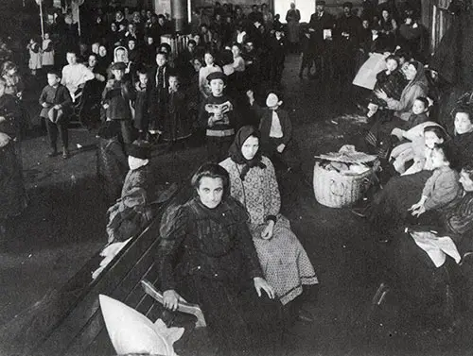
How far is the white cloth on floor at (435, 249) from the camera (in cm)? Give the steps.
Opposite edges: (409, 231), (459, 262)
True span ~ 42.1 cm
Span in pixels = sqrt((459 - 409)**2 + (262 - 231)**2) = 59 px
Focal length ~ 680 px
Depth = focal length * true span / span in pixels = 680 * 42.1 / 59 = 485.2 cm
